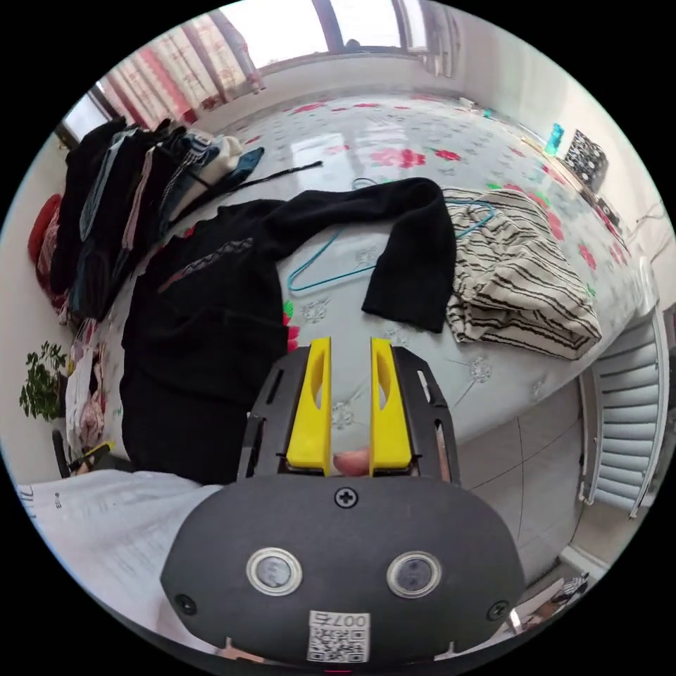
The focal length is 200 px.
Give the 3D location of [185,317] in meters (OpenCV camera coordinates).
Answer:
(-0.296, -0.053, 0.322)

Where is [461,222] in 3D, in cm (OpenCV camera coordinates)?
(23.0, -22.2, 27.6)

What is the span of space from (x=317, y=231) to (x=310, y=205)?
2.31 inches

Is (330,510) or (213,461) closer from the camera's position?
(330,510)

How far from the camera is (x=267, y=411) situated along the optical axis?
75 millimetres

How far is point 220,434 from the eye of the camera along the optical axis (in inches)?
10.64

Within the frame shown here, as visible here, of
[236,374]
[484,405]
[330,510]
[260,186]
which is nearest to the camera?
[330,510]

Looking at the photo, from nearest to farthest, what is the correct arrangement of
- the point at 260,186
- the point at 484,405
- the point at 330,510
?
the point at 330,510 → the point at 484,405 → the point at 260,186

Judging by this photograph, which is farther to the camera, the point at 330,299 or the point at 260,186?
the point at 260,186

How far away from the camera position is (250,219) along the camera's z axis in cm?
37.3

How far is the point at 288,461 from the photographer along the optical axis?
6.1 centimetres

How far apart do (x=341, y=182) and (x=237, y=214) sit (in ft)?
0.866

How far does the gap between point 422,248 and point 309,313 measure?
8.05 inches

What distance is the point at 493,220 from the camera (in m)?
0.254

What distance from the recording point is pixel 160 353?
1.051 feet

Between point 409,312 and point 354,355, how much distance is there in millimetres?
98

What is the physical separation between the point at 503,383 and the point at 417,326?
152 millimetres

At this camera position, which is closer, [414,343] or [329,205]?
[414,343]

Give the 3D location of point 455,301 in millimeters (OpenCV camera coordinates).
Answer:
(172, -60, 249)

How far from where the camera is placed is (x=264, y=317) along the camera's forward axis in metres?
0.302

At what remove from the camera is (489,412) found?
212mm

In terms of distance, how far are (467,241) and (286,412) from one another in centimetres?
36.1

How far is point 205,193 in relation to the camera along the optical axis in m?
0.450
